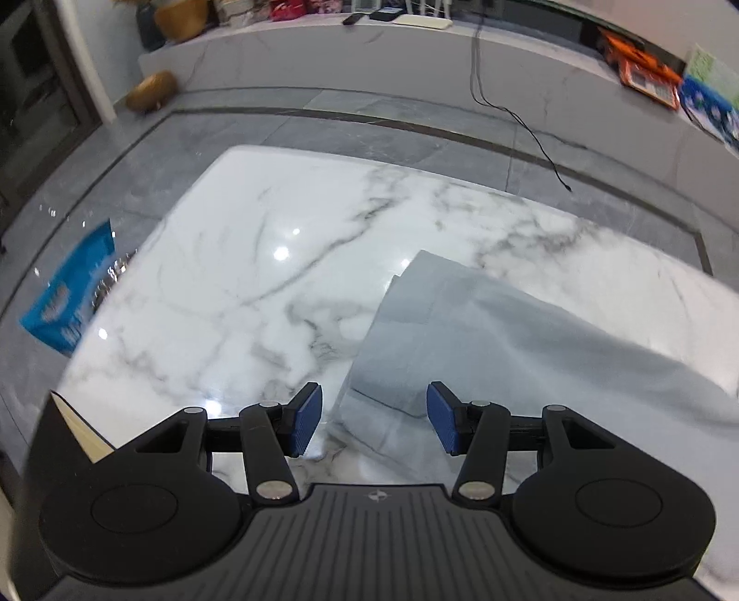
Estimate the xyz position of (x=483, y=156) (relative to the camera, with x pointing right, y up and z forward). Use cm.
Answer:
(33.9, 47.7, 97.9)

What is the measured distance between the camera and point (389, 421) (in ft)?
0.628

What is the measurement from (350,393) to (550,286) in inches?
6.44

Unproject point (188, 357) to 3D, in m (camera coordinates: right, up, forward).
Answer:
(-0.130, -0.035, 0.214)

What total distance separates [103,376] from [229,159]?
0.255m

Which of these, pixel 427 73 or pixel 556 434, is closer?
pixel 556 434

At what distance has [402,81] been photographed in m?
1.110

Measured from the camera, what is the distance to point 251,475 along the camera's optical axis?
65mm

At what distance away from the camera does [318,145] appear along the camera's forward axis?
3.386 ft

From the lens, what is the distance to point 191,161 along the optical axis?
1.061 meters

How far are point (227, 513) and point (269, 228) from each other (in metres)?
0.250

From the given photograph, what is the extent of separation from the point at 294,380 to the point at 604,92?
4.224 ft

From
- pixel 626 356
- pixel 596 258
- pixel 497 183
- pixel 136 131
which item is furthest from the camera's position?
pixel 136 131

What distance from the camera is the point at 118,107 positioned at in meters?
1.456

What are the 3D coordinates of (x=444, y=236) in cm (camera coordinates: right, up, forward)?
(5.3, 5.5, 26.0)

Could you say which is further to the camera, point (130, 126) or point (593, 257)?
point (130, 126)

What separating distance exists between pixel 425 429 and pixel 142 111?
2065mm

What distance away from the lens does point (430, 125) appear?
1070mm

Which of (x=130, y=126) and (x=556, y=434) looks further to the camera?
(x=130, y=126)

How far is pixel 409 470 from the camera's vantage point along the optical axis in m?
0.177

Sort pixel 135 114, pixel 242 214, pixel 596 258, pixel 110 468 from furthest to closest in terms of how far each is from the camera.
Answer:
pixel 135 114
pixel 242 214
pixel 596 258
pixel 110 468

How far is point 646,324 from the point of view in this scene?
215mm

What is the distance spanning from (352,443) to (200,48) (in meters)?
1.891
